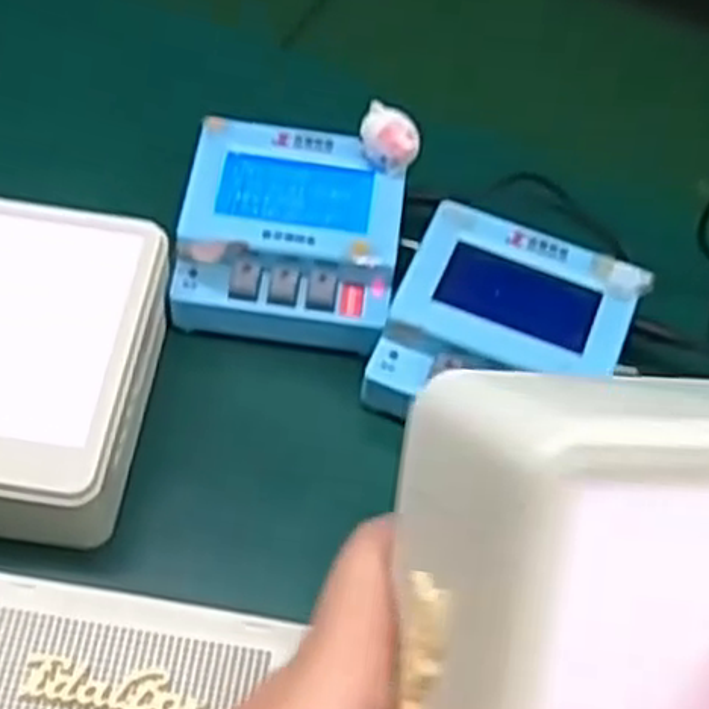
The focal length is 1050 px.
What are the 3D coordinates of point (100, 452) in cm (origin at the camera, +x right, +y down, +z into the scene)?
(-10.0, 3.9, 41.0)

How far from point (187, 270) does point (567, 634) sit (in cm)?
32.7

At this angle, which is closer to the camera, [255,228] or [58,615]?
[58,615]

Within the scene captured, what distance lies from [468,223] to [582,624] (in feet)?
1.041

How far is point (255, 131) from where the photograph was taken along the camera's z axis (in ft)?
1.660

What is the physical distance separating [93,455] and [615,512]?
0.851ft

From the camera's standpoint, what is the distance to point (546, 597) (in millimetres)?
191

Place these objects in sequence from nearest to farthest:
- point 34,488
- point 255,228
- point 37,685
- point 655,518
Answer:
point 655,518
point 37,685
point 34,488
point 255,228

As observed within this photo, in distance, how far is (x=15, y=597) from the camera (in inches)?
12.58

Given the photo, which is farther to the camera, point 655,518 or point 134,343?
point 134,343

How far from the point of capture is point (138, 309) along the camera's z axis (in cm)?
44.5

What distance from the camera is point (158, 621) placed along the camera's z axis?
323 mm

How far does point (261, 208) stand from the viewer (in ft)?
1.616

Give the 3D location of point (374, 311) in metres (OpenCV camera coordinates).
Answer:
(0.009, -0.020, 0.484)

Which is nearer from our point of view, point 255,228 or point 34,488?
point 34,488

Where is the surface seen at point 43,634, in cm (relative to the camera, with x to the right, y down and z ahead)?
(-9.5, 8.5, 31.4)

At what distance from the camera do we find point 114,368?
427 mm

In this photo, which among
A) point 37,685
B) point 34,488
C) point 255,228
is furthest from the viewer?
point 255,228

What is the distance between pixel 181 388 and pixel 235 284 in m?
0.055

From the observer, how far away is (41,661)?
1.016 ft

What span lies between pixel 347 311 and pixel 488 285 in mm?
65

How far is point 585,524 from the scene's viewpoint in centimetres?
19.1

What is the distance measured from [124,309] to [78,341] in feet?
0.080
